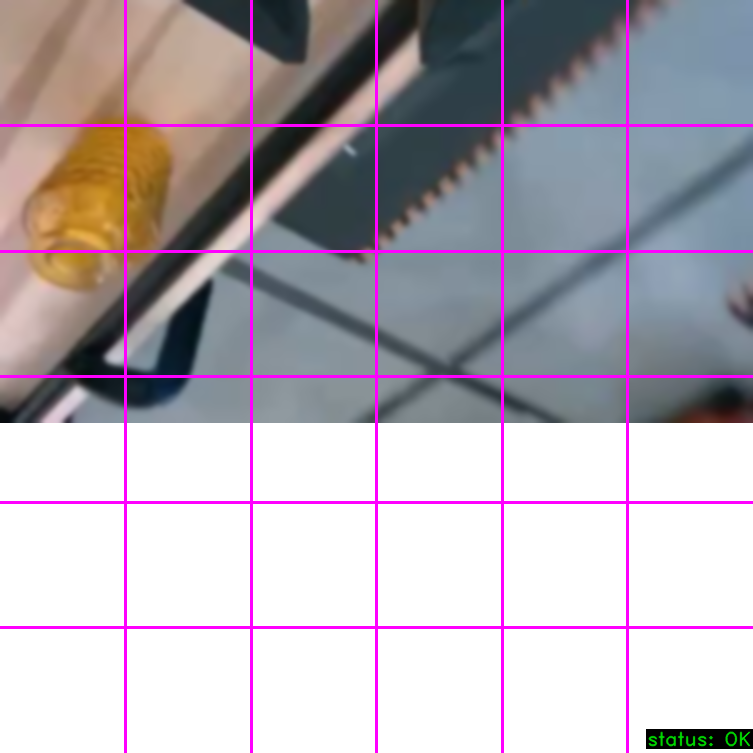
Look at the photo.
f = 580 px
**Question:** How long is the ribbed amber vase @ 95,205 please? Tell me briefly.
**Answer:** My estimate is 10.6 centimetres.

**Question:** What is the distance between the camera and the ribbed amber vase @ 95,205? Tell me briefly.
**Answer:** The depth is 31.9 centimetres.

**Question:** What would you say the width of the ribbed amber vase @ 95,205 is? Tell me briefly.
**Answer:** roughly 7.2 centimetres

